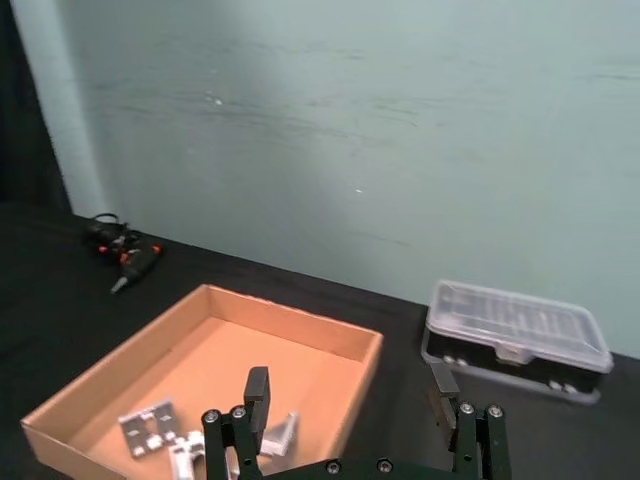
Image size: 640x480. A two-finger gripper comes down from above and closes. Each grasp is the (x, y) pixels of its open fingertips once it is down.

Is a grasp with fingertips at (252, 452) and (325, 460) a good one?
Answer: Yes

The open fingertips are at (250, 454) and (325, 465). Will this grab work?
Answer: Yes

